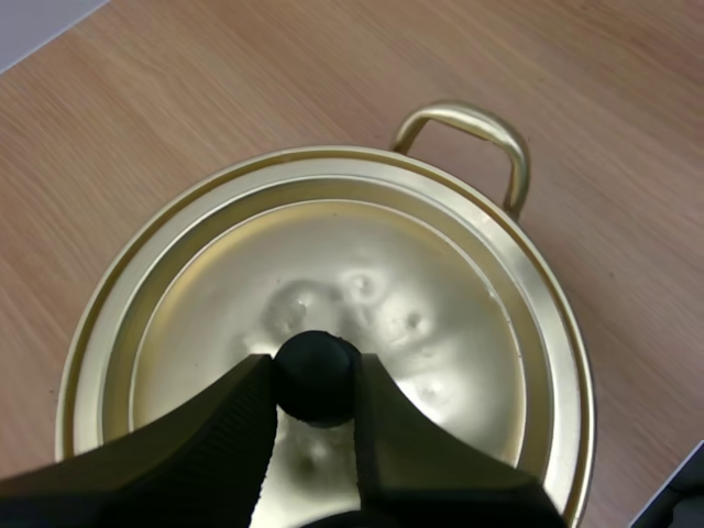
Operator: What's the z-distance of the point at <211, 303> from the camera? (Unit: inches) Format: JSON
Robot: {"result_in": 6.1}
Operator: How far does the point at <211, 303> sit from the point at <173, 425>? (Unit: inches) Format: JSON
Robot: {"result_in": 3.1}
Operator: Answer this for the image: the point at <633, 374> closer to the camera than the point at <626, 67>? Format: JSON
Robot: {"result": true}
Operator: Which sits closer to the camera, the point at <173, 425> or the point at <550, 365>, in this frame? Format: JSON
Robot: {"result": "point at <173, 425>"}
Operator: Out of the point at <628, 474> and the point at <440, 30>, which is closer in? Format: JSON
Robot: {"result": "point at <628, 474>"}
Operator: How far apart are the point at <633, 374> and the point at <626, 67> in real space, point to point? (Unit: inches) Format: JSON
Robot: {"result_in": 7.1}
